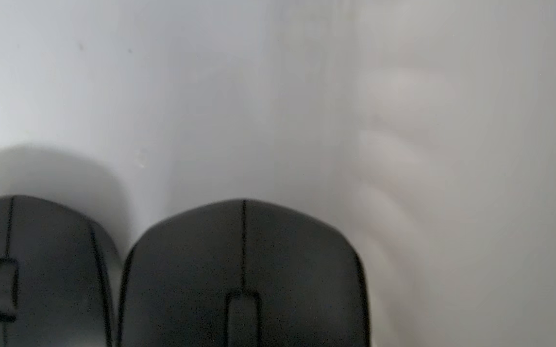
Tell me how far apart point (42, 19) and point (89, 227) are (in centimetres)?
5.9

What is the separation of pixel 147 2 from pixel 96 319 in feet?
0.305

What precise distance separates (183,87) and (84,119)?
0.105ft

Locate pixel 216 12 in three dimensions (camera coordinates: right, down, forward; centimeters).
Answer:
(-1.8, -4.2, 9.0)

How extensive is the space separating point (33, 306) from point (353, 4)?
0.133 meters

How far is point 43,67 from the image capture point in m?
0.088

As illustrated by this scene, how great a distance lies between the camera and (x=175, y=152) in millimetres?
101

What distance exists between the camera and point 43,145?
0.094m

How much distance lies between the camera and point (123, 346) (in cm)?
6.3

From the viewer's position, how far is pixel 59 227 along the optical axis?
99 mm

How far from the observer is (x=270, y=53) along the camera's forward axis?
0.311ft

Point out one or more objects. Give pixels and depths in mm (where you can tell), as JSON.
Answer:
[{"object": "box wall", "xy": [246, 47], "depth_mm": 94}, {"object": "black mouse", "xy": [244, 315]}]

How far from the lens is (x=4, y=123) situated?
0.091 metres

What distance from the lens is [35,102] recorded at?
0.091 m

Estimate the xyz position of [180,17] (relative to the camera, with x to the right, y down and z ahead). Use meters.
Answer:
(-0.028, -0.041, 0.090)
